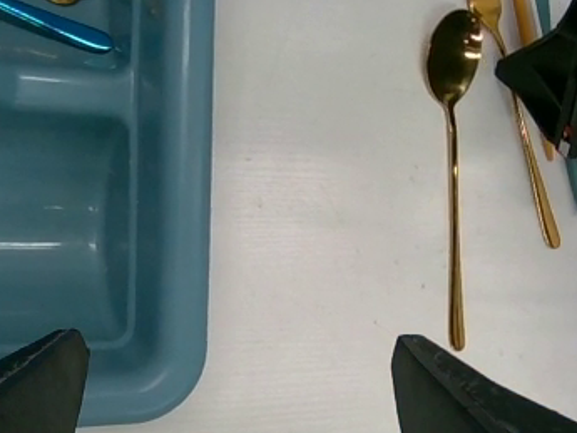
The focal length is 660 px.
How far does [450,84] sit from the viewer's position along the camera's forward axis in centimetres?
40.4

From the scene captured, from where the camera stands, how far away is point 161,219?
0.866ft

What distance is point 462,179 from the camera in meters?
0.42

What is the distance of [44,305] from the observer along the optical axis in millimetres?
314

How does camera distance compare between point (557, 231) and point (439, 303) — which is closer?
point (439, 303)

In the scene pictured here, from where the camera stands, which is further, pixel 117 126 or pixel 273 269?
pixel 273 269

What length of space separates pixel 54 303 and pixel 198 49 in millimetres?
144

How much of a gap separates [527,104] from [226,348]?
23.4 cm

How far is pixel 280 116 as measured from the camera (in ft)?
1.23

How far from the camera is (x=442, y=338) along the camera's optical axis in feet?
1.36

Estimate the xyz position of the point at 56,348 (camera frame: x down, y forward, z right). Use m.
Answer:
(0.027, 0.129, -0.047)

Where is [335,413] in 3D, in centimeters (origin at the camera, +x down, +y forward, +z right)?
(11.8, 38.5, 2.8)

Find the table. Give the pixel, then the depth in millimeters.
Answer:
[303,194], 380 millimeters

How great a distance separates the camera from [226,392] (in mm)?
359

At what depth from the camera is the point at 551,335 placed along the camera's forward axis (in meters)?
0.45

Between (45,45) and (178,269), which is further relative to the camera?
(45,45)

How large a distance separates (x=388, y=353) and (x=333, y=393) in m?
0.04

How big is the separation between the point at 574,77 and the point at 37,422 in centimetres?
30.9
